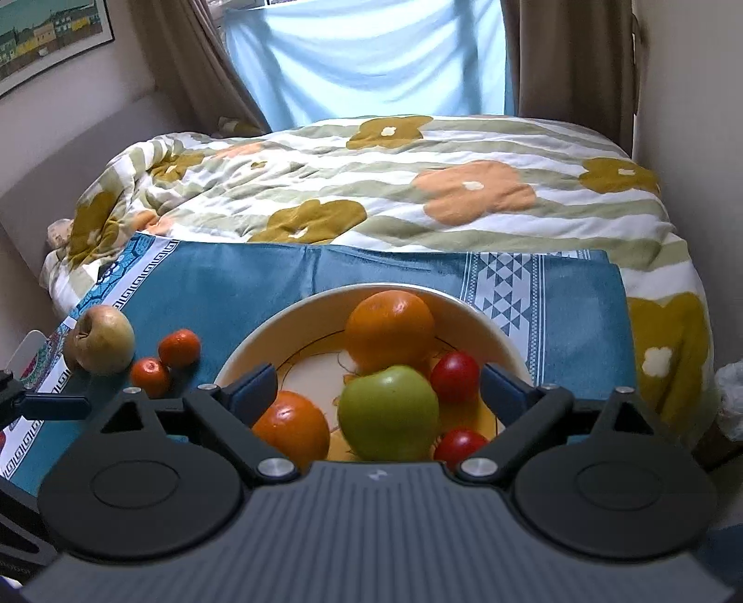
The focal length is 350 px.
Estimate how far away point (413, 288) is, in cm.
24.4
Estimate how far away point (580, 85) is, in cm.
96.7
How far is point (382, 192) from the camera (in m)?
0.796
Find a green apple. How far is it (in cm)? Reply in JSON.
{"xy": [388, 411], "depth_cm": 16.1}
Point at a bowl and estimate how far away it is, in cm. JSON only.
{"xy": [485, 324], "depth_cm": 21.2}
